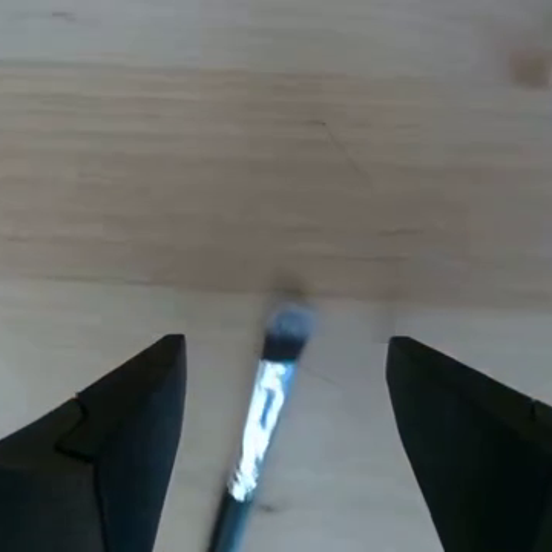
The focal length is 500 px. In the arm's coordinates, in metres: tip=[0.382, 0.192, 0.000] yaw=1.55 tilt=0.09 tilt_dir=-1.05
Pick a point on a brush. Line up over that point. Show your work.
Brush: at (256, 430)
Spot straight below the gripper: (294, 338)
Gap right in the picture: about -0.008 m
Gap up in the picture: about -0.026 m
Picture right, in the arm's axes = (cos(yaw), sin(yaw)) = (cos(1.55), sin(1.55)) = (0.021, 1.000)
Picture up, in the arm's axes = (-sin(yaw), cos(yaw)) = (-1.000, 0.021)
Move = gap right * picture right + gap up * picture up = -0.008 * (0.021, 1.000) + (-0.026) * (-1.000, 0.021) = (0.026, -0.009) m
Target = tip + move = (0.382, 0.192) + (0.026, -0.009) = (0.408, 0.183) m
Length of the move = sqrt(0.026^2 + (-0.009)^2) = 0.028 m
Lined up before moving (within 0.02 m)? 0.028 >= 0.02, so no
